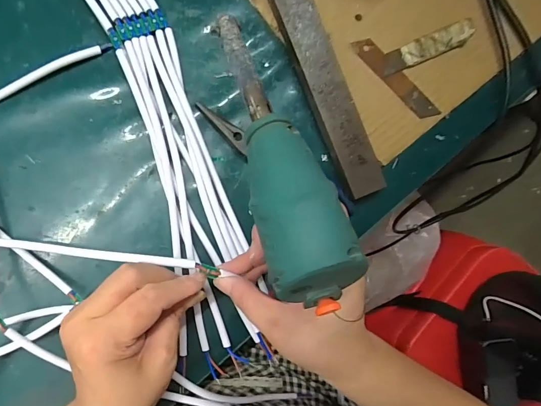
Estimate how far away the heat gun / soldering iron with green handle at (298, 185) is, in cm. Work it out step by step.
Edges: (217, 22), (338, 309)
True size ≈ 16.2 cm
Apparent size = √((338 - 217)² + (309 - 22)²) = 311 px
Focal length ≈ 360 px
Depth = focal length · true size / apparent size = 360 · 16.2 / 311 = 18.8 cm
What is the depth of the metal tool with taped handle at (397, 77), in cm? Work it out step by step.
Edges: (353, 51), (474, 26)
True size ≈ 10.6 cm
Apparent size = √((474 - 353)² + (51 - 26)²) = 124 px
Depth = focal length · true size / apparent size = 360 · 10.6 / 124 = 30.8 cm
